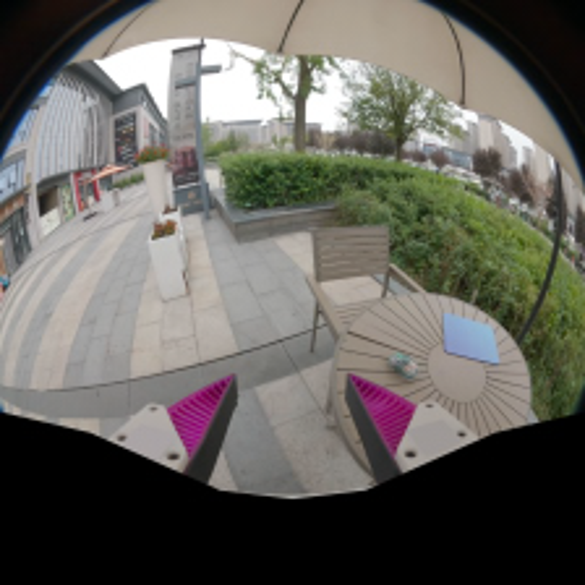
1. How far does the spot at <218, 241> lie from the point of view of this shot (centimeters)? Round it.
329 centimeters
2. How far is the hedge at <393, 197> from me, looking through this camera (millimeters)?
2631 millimeters
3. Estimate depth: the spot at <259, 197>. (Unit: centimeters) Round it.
322 centimeters
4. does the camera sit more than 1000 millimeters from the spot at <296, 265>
yes
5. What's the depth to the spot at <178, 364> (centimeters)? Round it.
149 centimeters
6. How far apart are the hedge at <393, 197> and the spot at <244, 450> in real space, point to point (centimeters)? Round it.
313 centimeters
